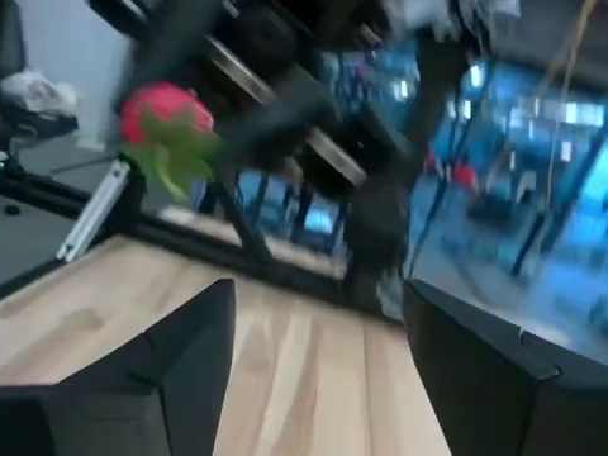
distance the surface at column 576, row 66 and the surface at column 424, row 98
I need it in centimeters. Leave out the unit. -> 431.1
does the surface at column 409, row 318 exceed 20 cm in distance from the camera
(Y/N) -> N
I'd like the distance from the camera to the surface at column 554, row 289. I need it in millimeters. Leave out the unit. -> 4195
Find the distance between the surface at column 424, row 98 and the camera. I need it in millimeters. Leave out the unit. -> 517
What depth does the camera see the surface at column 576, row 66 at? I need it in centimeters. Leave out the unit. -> 385.5
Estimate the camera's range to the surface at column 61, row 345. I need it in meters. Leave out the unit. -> 0.358
